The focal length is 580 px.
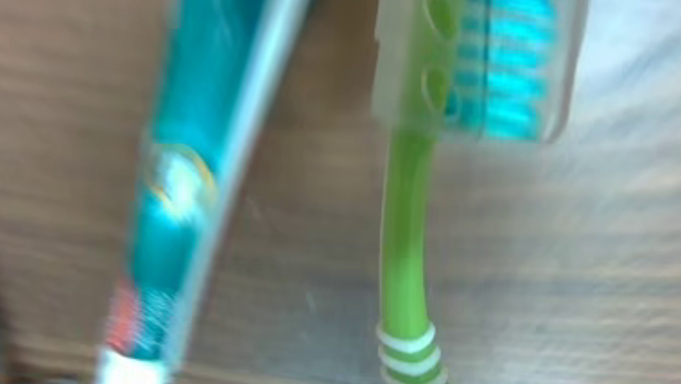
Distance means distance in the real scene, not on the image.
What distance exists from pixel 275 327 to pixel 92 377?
0.066 m

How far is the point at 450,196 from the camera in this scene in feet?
0.540

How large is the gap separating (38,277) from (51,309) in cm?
1.1

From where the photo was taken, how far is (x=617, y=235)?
15.9cm

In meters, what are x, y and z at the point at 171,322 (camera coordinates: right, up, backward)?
(-0.047, -0.037, -0.168)

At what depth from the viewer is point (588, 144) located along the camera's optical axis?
0.154 metres

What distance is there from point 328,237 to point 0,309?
0.110 meters

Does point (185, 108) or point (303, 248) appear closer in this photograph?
point (185, 108)

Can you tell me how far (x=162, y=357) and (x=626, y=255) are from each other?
0.451 feet

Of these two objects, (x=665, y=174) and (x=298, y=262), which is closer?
(x=665, y=174)

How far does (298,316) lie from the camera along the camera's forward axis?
0.182 m

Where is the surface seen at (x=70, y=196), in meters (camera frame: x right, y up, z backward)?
(-0.079, -0.002, -0.185)

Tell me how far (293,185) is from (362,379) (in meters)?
0.066

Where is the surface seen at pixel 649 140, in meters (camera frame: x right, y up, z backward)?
(0.085, 0.014, -0.151)

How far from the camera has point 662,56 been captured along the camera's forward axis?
14.6 cm

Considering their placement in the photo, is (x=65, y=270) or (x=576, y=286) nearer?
(x=576, y=286)

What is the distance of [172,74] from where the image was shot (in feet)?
0.508

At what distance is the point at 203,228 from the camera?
0.163 metres

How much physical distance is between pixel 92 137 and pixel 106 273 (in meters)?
0.042

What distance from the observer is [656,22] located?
0.144m

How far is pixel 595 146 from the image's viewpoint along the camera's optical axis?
0.154 m
